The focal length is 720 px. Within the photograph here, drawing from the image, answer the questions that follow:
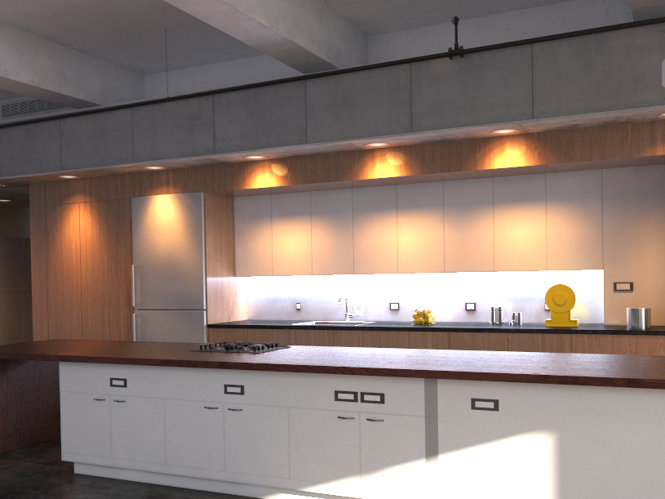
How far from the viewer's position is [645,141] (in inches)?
230

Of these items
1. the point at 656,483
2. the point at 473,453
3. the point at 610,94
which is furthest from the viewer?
the point at 610,94

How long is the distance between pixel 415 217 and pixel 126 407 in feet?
11.1

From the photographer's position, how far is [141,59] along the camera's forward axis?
8.11 m

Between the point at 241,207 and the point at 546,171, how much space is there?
333 centimetres

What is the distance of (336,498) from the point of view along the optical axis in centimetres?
467

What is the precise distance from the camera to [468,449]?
167 inches

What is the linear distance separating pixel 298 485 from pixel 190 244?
3585mm

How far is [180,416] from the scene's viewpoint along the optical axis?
16.9 feet

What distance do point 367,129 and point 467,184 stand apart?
126 cm

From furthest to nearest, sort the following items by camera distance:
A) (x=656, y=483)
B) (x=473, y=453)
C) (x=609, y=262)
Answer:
(x=609, y=262) → (x=473, y=453) → (x=656, y=483)

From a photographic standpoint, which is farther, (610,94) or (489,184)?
(489,184)

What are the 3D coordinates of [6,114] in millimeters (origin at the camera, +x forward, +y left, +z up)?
(9745, 4365, 1795)

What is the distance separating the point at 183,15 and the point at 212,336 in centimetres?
318

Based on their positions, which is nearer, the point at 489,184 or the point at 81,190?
the point at 489,184

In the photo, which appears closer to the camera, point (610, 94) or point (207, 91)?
point (610, 94)

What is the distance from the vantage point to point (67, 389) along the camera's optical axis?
563 centimetres

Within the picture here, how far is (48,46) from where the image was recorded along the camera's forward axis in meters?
7.43

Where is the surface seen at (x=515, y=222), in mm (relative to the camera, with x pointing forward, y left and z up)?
(6803, -1712, 250)

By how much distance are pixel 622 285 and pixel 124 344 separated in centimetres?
443

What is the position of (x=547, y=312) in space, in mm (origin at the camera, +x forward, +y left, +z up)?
(6880, -2047, -601)

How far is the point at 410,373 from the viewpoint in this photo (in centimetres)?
429

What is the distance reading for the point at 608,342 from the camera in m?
5.91
